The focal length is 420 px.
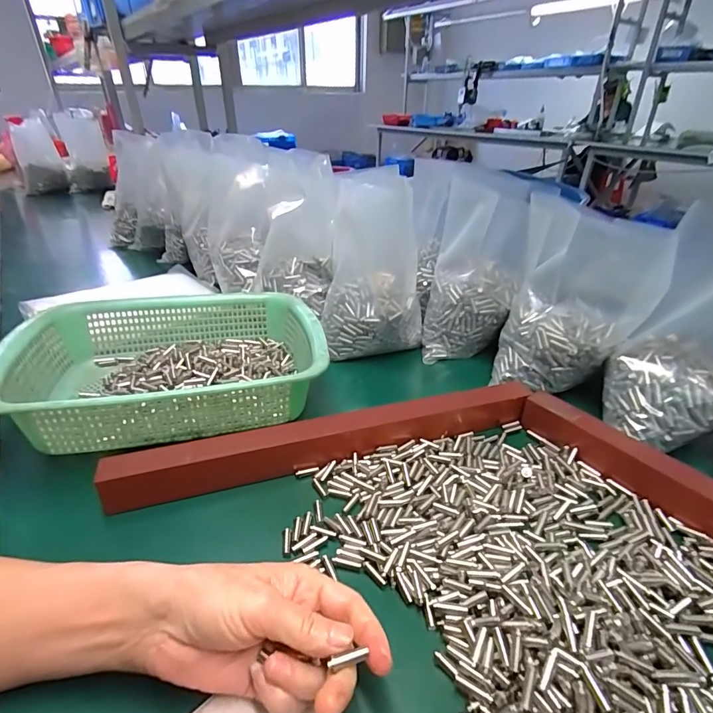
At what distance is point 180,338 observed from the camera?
53.4 cm

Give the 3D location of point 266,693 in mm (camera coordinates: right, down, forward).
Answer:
(-45, 167, 207)

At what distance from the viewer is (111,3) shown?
1166mm

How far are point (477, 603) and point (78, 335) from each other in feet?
1.634

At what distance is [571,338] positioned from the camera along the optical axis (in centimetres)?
43.8

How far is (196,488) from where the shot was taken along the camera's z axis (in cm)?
34.9

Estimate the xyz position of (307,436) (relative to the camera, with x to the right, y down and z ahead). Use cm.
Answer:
(-4.3, 7.0, 36.3)

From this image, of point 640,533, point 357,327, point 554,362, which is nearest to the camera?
point 640,533

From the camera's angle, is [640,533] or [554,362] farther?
[554,362]

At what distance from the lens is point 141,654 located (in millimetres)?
213

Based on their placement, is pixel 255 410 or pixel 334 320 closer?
pixel 255 410

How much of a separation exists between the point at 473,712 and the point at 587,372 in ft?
1.108

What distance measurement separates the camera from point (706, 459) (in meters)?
0.400

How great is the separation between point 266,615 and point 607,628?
195 millimetres

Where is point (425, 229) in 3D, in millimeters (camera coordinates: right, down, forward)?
(103, -189, 618)

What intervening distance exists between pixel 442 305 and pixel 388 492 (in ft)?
0.895

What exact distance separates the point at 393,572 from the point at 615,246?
0.351m

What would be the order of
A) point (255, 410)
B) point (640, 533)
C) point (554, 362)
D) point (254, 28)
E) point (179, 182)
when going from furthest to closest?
point (254, 28), point (179, 182), point (554, 362), point (255, 410), point (640, 533)

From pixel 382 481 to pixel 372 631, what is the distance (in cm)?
14.7

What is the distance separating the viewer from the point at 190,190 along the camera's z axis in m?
0.773

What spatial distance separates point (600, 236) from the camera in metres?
0.391

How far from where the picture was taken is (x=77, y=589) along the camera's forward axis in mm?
225

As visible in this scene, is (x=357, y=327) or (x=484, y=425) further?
(x=357, y=327)
